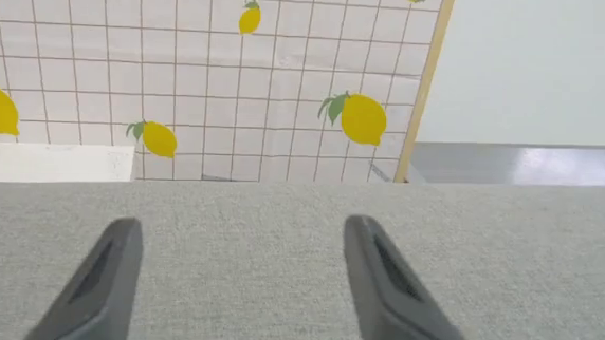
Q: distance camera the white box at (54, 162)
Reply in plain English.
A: The distance between the lens and the white box at (54, 162) is 767 mm.
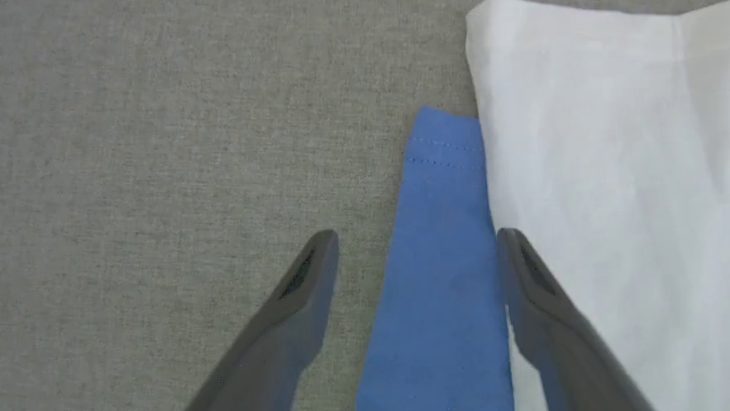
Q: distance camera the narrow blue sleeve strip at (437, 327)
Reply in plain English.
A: The distance between the lens and the narrow blue sleeve strip at (437, 327) is 142 mm.
